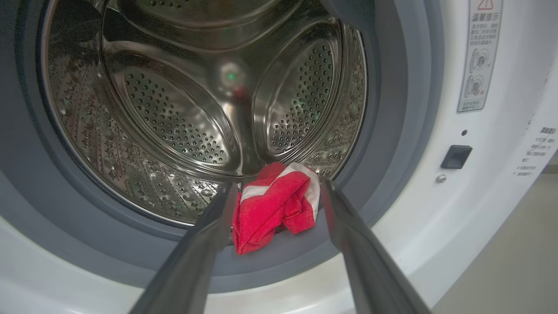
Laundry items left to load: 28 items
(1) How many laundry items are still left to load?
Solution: 28 items
(2) Can you tell if the surface at (178, 42) is more than 200 mm away from the camera? (Y/N)
Solution: Y.
(3) What distance is the surface at (495, 184) from the camera at?
Solution: 181 mm.
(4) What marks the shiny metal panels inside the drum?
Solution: Lots of small round holes
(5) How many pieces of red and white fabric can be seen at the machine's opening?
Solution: There is one piece of red and white fabric.
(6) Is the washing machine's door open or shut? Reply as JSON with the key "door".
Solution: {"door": "open"}
(7) I'm trying to figure out if the steel drum at (174, 121) or the bunched garment at (274, 205) is closer to the camera. Which?
Solution: The bunched garment.
(8) Quick one: depth of the surface at (281, 294)?
Solution: 247 mm.
